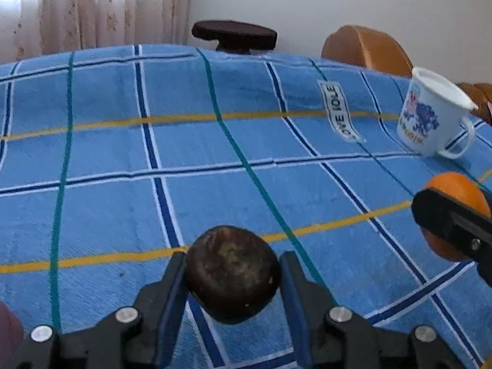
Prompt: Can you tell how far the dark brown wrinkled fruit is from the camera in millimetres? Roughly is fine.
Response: 103 millimetres

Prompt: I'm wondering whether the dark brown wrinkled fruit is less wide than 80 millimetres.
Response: yes

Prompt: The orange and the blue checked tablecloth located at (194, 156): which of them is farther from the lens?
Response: the blue checked tablecloth

